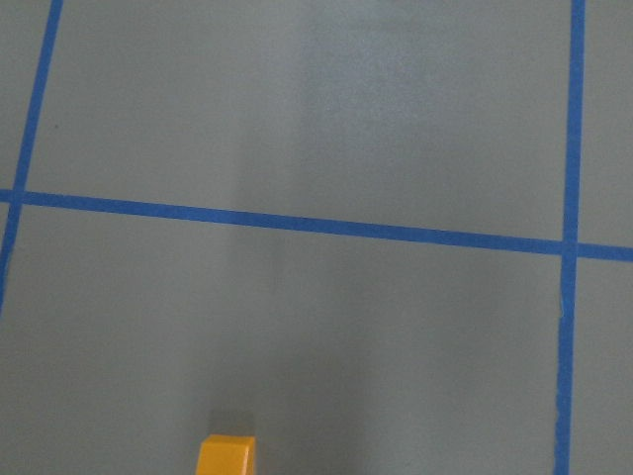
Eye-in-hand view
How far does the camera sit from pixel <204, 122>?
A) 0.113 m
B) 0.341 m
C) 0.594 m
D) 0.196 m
B) 0.341 m

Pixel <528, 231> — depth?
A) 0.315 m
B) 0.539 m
A) 0.315 m

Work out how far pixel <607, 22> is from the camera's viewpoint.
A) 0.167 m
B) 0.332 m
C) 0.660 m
B) 0.332 m

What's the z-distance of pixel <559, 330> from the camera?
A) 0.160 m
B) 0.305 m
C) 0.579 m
B) 0.305 m

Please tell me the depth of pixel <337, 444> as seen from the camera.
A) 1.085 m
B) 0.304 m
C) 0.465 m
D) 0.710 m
B) 0.304 m

